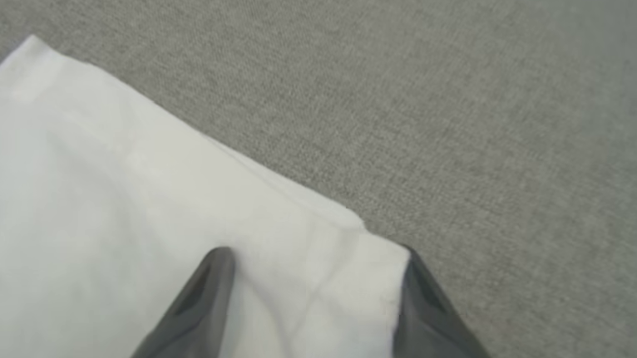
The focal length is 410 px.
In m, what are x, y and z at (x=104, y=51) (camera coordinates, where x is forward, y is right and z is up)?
(0.136, -0.070, 0.042)

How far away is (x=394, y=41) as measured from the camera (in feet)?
0.445

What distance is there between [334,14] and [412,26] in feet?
0.084

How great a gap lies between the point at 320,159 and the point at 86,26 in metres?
0.094

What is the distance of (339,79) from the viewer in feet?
0.429

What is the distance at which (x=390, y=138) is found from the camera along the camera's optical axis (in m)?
0.122

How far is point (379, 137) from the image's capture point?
122mm

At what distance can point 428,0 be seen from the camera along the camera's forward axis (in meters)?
0.142

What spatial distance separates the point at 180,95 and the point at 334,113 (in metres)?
0.048

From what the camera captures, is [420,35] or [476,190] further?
[420,35]

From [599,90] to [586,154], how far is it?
0.073 feet

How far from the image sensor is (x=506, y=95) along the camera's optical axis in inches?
4.97

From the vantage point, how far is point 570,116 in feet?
0.402

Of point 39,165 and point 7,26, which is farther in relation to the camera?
point 7,26

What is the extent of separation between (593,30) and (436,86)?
0.054 meters

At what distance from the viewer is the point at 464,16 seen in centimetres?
13.8

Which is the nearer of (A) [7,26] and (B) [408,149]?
(B) [408,149]

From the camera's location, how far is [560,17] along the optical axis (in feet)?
0.448

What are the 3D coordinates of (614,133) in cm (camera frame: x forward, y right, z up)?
(12.0, 8.4, 1.3)

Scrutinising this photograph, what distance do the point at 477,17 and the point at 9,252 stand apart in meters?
0.150

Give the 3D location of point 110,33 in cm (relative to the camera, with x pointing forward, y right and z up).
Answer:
(14.0, -7.0, 4.9)
